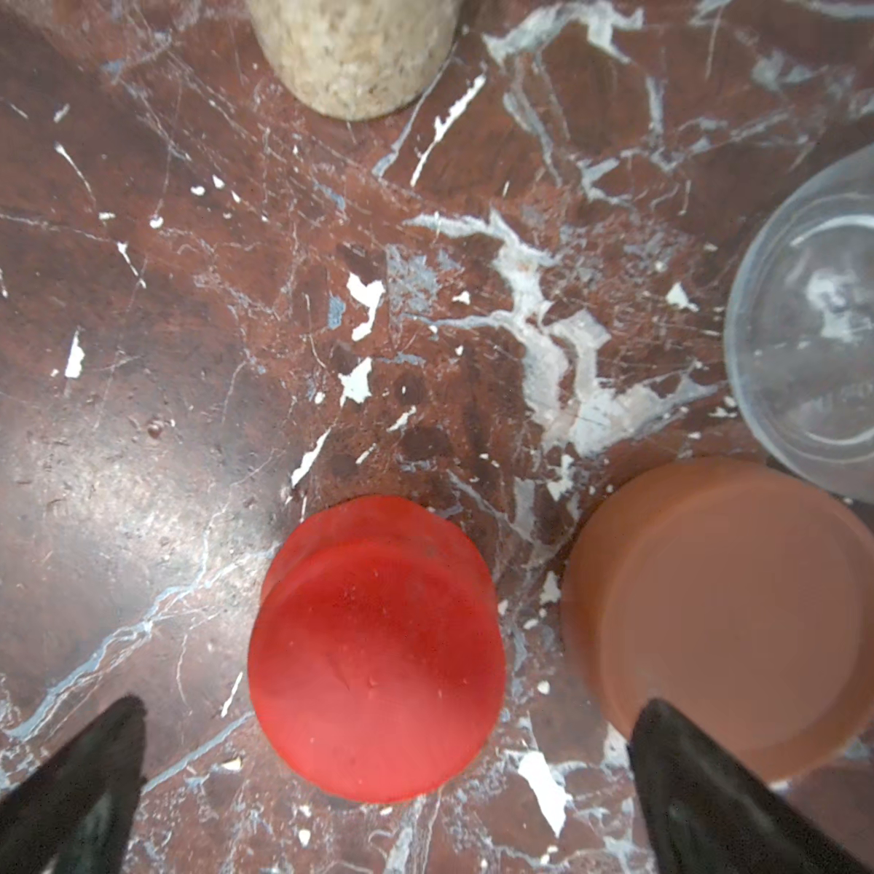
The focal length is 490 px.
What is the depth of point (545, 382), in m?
0.14
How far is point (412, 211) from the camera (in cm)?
13.9
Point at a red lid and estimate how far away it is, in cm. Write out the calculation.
Position in the image: (375, 657)
Edge pixels: (248, 669), (498, 631)
Span in pixels = √((498 − 248)² + (669 − 631)²) = 253 px
Actual span ≈ 6.4 cm
Depth = focal length × actual span ÷ span in pixels = 490 × 6.4 ÷ 253 = 12.4 cm
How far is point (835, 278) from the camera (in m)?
0.14
